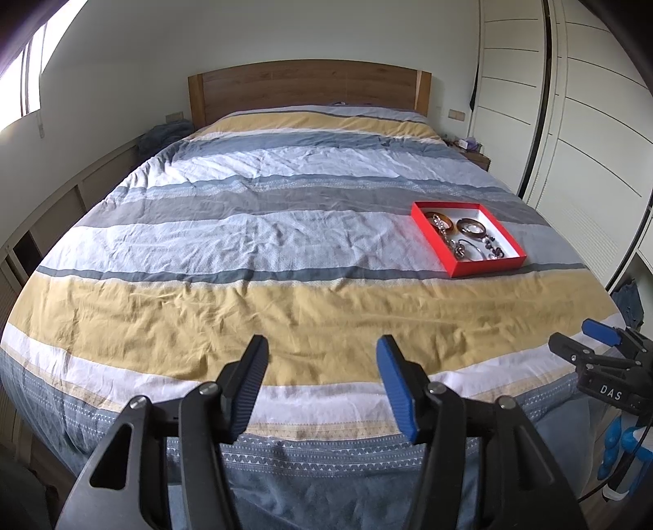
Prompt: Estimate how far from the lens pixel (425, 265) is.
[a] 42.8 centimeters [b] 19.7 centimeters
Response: a

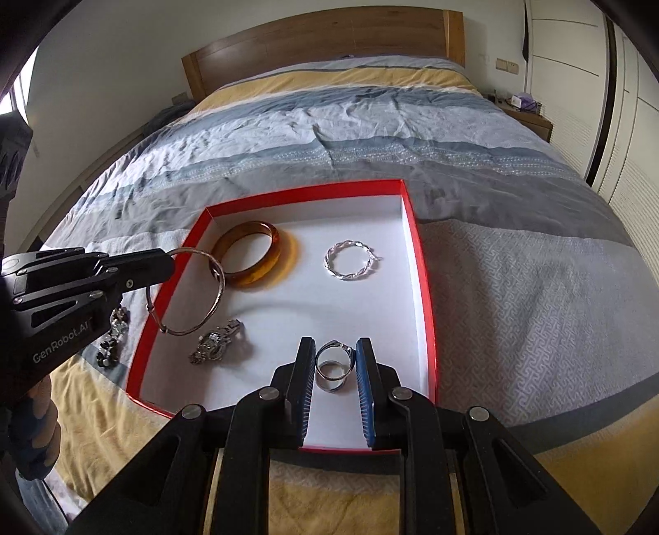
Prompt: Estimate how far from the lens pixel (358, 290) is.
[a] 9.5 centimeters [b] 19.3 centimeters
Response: b

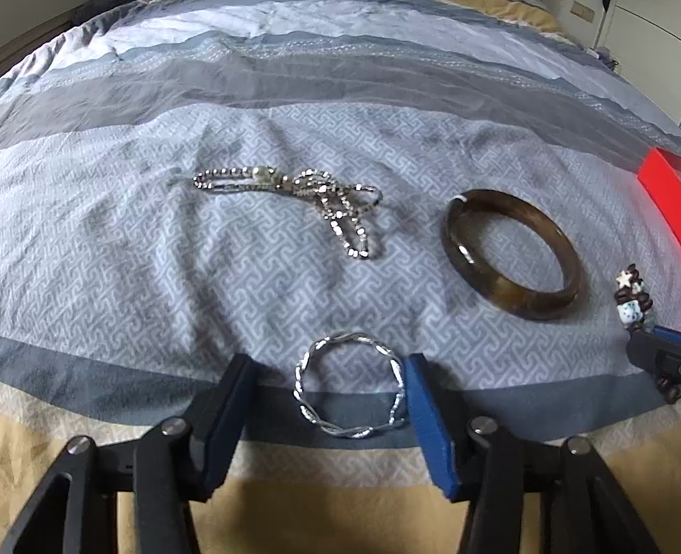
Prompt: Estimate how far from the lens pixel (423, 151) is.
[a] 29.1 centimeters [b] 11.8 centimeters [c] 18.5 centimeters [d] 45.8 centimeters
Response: c

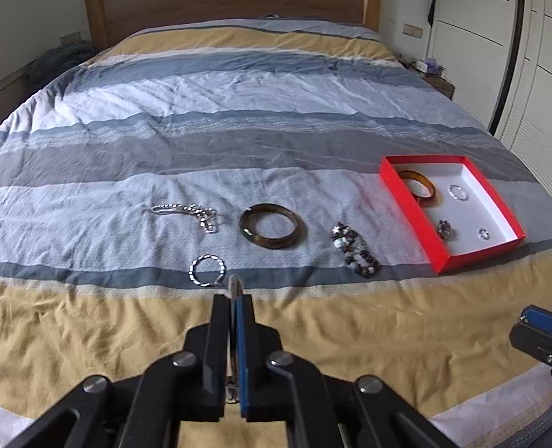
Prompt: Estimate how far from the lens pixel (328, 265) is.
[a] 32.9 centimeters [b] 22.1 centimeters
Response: a

